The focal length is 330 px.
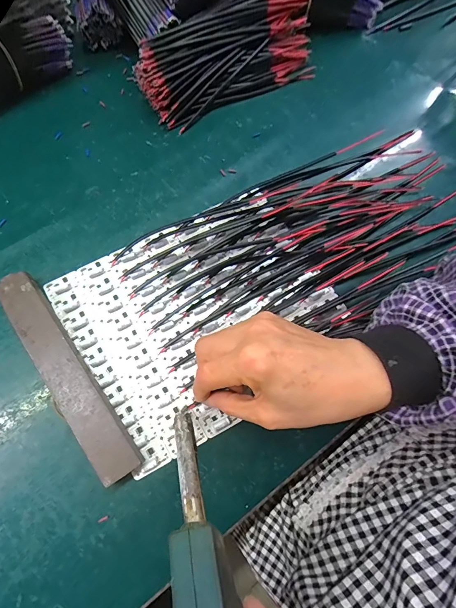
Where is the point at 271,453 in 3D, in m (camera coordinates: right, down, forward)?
(0.033, 0.130, 0.284)

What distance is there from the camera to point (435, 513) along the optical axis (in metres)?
0.241

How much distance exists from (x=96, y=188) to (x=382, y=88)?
0.353 meters

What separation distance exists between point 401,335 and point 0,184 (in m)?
0.390

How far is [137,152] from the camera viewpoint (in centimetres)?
36.8

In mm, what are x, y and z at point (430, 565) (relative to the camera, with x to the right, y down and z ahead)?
(118, 161, 211)

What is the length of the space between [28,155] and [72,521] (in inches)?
14.28

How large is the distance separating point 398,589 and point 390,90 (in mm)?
494

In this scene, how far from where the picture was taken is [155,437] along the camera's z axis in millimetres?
266

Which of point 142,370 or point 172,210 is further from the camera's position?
point 172,210

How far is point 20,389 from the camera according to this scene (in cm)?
25.6

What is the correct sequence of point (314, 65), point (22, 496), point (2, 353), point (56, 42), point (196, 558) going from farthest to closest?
1. point (314, 65)
2. point (56, 42)
3. point (2, 353)
4. point (22, 496)
5. point (196, 558)

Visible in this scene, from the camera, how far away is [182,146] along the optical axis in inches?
15.05

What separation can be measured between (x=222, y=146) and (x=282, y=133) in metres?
0.070

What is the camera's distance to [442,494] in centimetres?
25.3

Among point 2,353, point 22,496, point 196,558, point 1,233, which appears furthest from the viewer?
point 1,233

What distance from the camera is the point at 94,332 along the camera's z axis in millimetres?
286

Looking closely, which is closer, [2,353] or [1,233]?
[2,353]

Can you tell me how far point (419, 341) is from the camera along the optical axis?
0.809ft

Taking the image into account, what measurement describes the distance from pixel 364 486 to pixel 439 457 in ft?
0.218

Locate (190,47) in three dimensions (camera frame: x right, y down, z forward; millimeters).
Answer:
(-49, -266, 380)

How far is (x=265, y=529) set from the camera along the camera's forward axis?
34.7 cm

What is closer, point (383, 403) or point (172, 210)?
point (383, 403)
